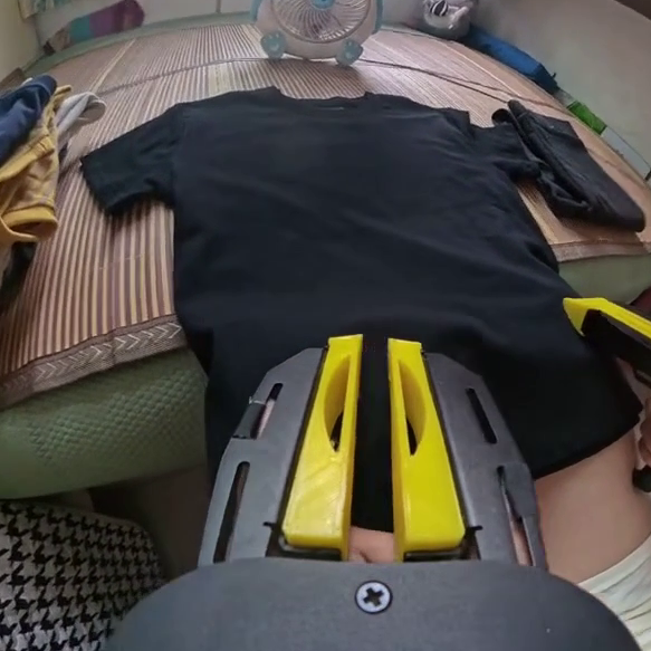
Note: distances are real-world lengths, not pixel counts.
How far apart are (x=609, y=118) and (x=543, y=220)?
4.633 feet

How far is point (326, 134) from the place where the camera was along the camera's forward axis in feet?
1.551

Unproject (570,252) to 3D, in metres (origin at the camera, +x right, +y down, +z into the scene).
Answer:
(0.417, -0.140, 0.432)

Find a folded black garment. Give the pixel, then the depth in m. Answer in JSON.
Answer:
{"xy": [576, 168], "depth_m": 0.526}

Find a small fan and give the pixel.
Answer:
(322,1)

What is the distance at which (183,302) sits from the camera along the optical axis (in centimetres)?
29.5

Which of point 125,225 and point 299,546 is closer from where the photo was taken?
point 299,546

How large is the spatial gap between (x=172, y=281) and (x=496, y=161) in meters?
0.591

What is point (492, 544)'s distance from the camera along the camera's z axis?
2.02 inches

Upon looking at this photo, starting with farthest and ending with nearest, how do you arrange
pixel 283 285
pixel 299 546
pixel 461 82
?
pixel 461 82
pixel 283 285
pixel 299 546

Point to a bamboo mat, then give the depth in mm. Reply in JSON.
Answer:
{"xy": [120, 284], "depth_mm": 307}

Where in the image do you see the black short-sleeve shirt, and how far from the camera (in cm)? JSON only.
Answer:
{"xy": [343, 207], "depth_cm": 39.1}

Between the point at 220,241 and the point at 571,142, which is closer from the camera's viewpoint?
the point at 220,241

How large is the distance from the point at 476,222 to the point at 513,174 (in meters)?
0.217

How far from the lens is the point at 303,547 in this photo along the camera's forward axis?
0.200 feet

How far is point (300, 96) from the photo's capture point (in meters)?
0.554

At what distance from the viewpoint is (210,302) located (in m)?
0.292

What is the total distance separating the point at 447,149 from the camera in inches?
20.20

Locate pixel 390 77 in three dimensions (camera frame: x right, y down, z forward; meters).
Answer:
(0.143, -0.675, 0.694)

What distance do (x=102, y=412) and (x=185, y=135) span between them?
394mm

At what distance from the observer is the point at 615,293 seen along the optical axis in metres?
0.515
